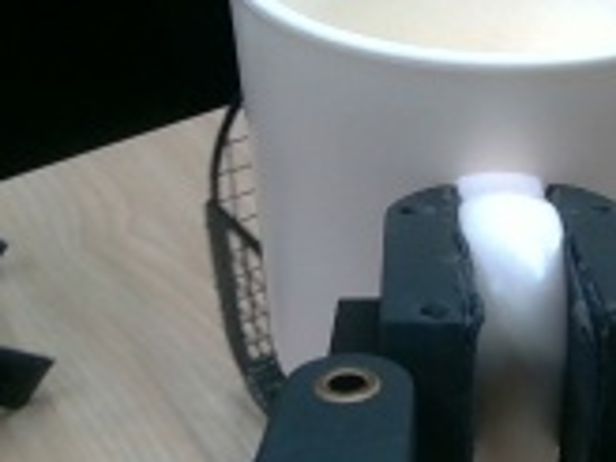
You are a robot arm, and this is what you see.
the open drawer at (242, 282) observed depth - Not in this picture.
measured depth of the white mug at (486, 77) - 8 centimetres.
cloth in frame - False.
